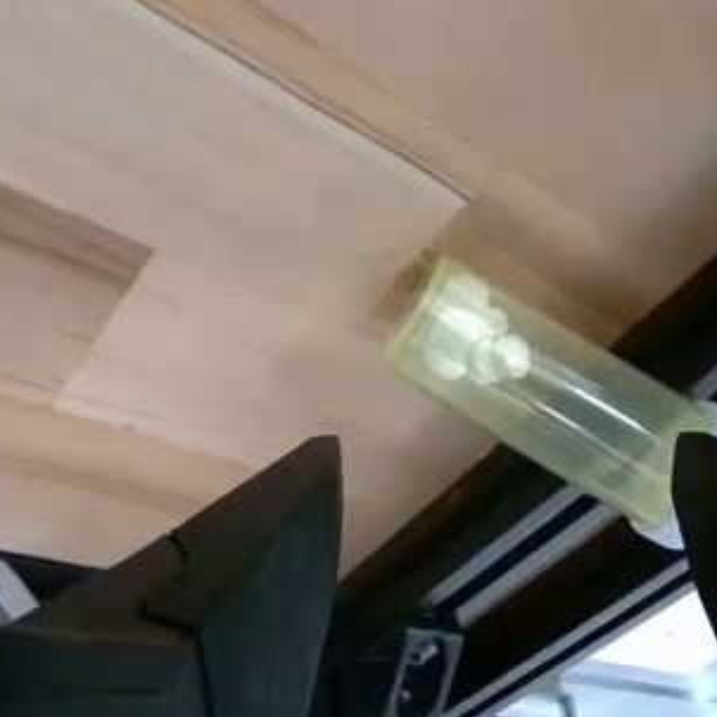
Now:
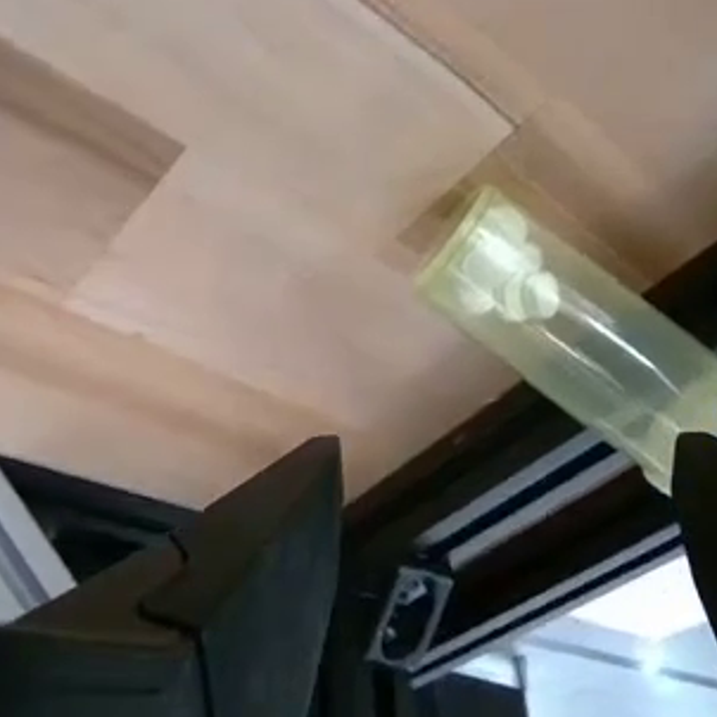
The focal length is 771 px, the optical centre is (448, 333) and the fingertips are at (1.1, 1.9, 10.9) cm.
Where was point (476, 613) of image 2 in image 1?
[489, 669]
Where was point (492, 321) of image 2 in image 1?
[464, 387]
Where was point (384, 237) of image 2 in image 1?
[357, 313]
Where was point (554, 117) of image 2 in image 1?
[504, 187]
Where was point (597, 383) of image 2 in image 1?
[572, 439]
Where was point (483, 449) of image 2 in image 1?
[477, 507]
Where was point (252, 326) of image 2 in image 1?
[238, 409]
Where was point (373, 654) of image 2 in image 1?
out of view
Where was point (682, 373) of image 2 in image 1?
[656, 420]
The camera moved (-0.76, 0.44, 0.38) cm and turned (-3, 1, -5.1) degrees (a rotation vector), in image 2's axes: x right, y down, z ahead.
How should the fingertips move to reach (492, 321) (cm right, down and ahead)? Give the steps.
Same point in image 1: (464, 387)
Lens distortion: small
Without the rotation = (464, 387) rotated by (3, -1, 5.1) degrees = (447, 347)
Parallax in x = 447 - 492 = -45 px
Pixels from centre = 447 - 448 = -1 px
Depth = (focal length · move right - pixels from centre · move ahead) / parallax = (771 · (-0.76) - (-1) · 0.38) / (-45) = (-585.96 - (-0.38)) / (-45) = -585.58 / (-45) = 13.0 cm
Right of the camera = (x - centre x) · depth / focal length = (492 - 448) · 13.0 / 771 = 0.7 cm
Down from the camera = (y - centre y) · depth / focal length = (321 - 333) · 13.0 / 771 = -0.2 cm
From the fingertips = (right, down, depth) - fingertips = (0.7, -0.2, 13.0) - (1.1, 1.9, 10.9) = (-0.4, -2.1, 2.1) cm
Is that point where the fingertips would close? no
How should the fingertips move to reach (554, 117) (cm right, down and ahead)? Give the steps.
Same point in image 1: (504, 187)
Lens distortion: small
Without the rotation = (504, 187) rotated by (3, -1, 5.1) degrees = (506, 150)
Parallax in x = 506 - 554 = -48 px
Pixels from centre = 506 - 448 = 58 px
Depth = (focal length · move right - pixels from centre · move ahead) / parallax = (771 · (-0.76) - 58 · 0.38) / (-48) = (-585.96 - 22.04) / (-48) = -608 / (-48) = 12.7 cm
Right of the camera = (x - centre x) · depth / focal length = (554 - 448) · 12.7 / 771 = 1.7 cm
Down from the camera = (y - centre y) · depth / focal length = (117 - 333) · 12.7 / 771 = -3.6 cm
From the fingertips = (right, down, depth) - fingertips = (1.7, -3.6, 12.7) - (1.1, 1.9, 10.9) = (0.6, -5.5, 1.8) cm
Is that point where the fingertips would close? no
